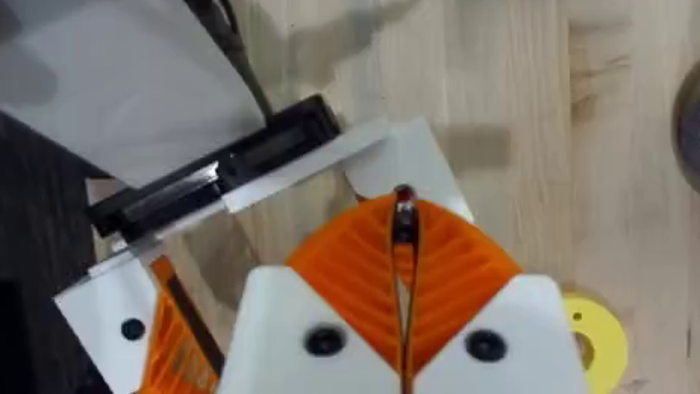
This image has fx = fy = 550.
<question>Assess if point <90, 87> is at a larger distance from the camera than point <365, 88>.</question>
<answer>No</answer>
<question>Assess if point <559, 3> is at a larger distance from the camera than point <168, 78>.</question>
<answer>Yes</answer>
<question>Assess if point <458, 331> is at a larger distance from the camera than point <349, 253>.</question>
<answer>No</answer>
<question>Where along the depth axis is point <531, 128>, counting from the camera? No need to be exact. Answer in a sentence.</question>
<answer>In this image, the depth of point <531, 128> is roughly 408mm.</answer>
